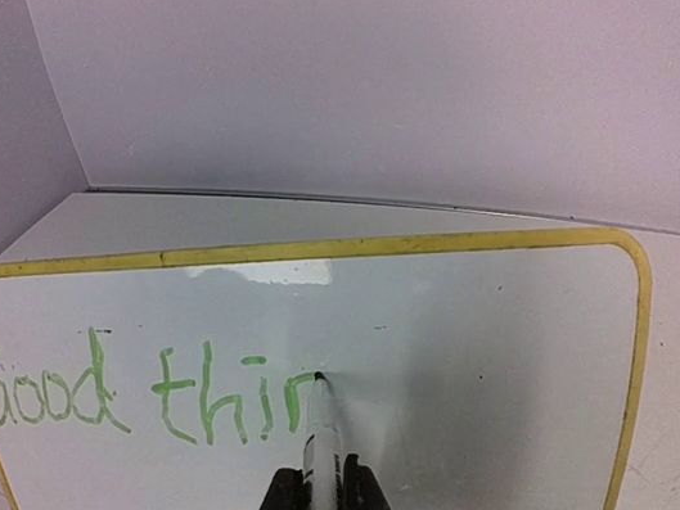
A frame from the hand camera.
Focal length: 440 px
<question>Checking: how far is pixel 373,321 from my camera right now? A rough figure will do. Answer in a sentence.</question>
<answer>Measured from the camera, pixel 373,321 is 0.14m away.</answer>
<question>what is distance between pixel 134,320 and pixel 609,294
A rough figure will do. Tell me briefly.</question>
<answer>Straight-line distance, pixel 134,320 to pixel 609,294: 0.17m.</answer>
<question>Which one is deeper in the image, pixel 134,320 or pixel 667,75? Answer in a sentence.</question>
<answer>For pixel 667,75 versus pixel 134,320, the deeper object is pixel 667,75.</answer>
<question>Quick one: depth of pixel 122,25? A rough figure will do. Answer in a sentence.</question>
<answer>Pixel 122,25 lies at roughly 0.55m from the camera.</answer>
<question>How far from pixel 667,75 is pixel 373,321? A rough figure will do. Answer in a sentence.</question>
<answer>The 3D distance between pixel 373,321 and pixel 667,75 comes to 0.47m.</answer>
<question>Is pixel 567,48 out past 0.94m from the camera? Answer yes or no.</question>
<answer>no</answer>
